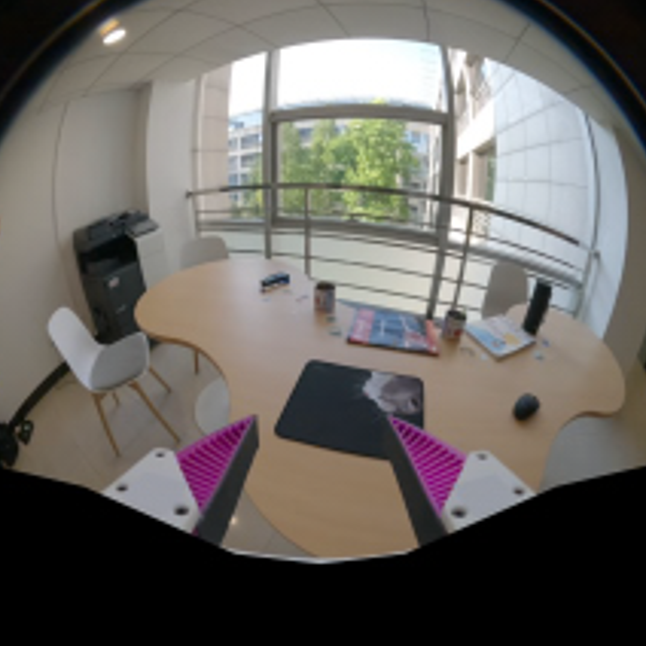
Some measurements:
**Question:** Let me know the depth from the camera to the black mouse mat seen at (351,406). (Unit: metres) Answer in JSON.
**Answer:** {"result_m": 0.55}

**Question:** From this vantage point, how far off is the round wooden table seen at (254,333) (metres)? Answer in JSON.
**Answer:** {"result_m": 0.79}

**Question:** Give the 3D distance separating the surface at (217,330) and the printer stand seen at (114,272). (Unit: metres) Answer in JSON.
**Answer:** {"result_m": 1.30}

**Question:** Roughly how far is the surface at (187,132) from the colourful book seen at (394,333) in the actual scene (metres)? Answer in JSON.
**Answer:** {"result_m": 2.82}

